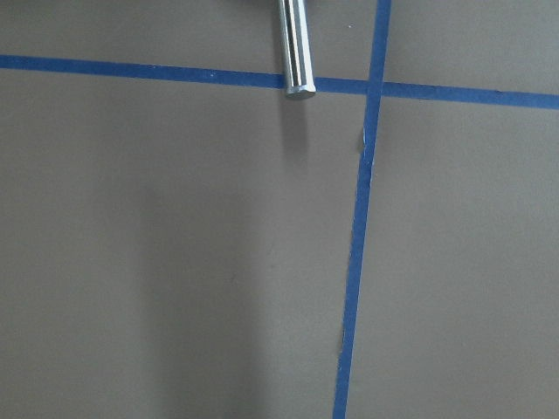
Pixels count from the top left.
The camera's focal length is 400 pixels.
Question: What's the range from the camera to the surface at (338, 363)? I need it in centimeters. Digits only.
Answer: 31.6

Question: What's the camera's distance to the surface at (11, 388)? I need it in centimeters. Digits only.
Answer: 33.1

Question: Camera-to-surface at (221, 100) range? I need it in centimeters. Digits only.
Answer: 29.7

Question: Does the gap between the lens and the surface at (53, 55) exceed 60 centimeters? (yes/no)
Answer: No.

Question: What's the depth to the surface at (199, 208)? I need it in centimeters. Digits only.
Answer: 30.7

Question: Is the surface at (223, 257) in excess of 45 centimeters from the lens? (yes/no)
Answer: No.

